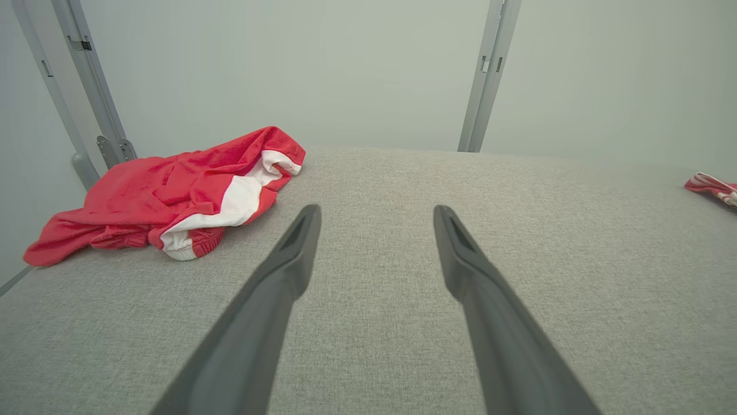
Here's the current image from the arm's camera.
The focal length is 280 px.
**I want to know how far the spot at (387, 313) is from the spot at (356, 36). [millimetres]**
589 millimetres

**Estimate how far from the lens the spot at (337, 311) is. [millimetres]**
205 millimetres

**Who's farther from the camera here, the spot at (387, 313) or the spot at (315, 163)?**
the spot at (315, 163)

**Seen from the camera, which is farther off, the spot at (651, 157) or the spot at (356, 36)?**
the spot at (651, 157)

